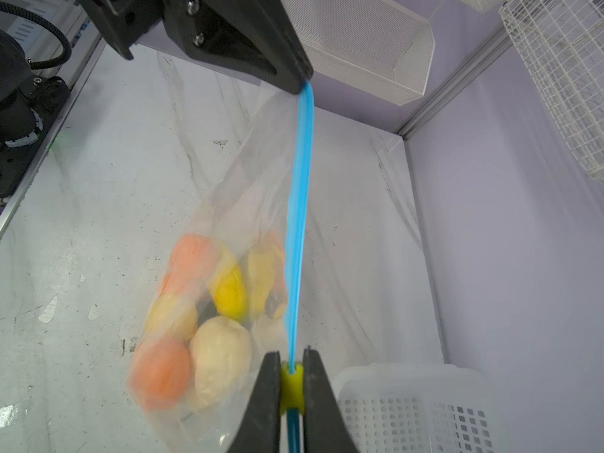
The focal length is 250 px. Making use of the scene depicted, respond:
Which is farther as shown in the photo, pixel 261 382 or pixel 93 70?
pixel 93 70

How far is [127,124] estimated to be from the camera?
0.42 m

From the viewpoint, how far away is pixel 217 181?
0.45 m

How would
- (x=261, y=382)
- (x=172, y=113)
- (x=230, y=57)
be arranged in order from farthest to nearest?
(x=172, y=113) → (x=230, y=57) → (x=261, y=382)

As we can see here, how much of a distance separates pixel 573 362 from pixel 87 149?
2.470ft

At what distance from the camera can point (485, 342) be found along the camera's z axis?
0.47 metres

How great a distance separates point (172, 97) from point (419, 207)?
60.2cm

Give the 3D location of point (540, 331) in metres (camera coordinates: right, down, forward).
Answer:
(0.353, 0.145, 0.403)

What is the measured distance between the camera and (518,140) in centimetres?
47.6

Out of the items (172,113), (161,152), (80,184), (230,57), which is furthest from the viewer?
(172,113)

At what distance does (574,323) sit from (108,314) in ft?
2.04

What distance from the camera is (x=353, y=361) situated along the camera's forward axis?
0.43 metres

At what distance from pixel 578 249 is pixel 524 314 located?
114 millimetres

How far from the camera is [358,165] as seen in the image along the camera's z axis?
0.60 m

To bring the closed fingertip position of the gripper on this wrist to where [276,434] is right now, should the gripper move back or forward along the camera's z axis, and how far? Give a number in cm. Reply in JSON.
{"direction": "back", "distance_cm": 3.2}

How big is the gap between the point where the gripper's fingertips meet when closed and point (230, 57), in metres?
0.15

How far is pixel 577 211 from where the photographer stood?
1.272 ft

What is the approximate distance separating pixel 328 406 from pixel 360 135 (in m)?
0.65

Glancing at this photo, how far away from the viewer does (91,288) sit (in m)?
0.32

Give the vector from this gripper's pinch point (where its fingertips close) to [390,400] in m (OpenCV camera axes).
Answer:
(0.148, 0.213, 0.330)

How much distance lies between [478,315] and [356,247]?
242 millimetres

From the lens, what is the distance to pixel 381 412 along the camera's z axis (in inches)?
16.20

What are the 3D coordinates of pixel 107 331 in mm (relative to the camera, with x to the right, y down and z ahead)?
(-247, 124, 314)

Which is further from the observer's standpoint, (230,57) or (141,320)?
(141,320)

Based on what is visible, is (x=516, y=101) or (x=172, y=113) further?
(x=516, y=101)

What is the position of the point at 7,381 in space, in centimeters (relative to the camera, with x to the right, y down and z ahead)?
(-32.1, 15.7, 26.5)

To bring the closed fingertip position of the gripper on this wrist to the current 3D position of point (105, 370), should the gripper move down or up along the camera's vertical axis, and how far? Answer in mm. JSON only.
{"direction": "down", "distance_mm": 115}
